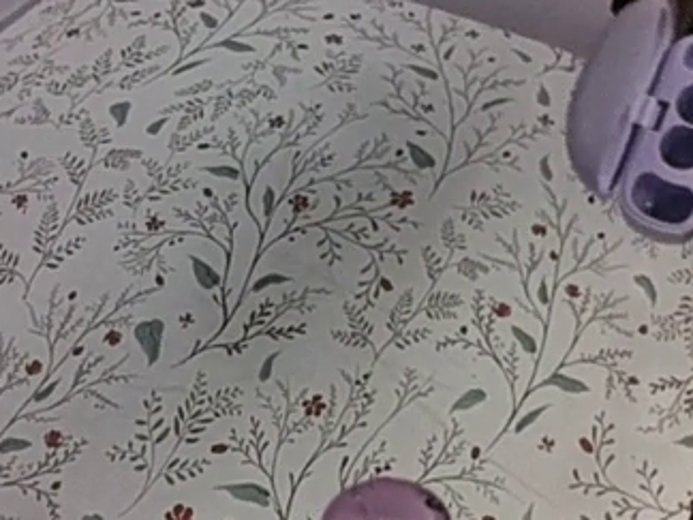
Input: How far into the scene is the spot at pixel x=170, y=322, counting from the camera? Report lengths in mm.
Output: 462
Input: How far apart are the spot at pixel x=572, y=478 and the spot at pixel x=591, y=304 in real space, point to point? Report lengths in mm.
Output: 132
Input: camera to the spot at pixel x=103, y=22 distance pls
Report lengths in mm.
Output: 668
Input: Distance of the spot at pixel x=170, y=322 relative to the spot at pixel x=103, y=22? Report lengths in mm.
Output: 364
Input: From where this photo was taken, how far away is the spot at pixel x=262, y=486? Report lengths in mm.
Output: 398
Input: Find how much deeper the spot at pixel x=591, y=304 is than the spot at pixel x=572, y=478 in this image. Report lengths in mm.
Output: 79
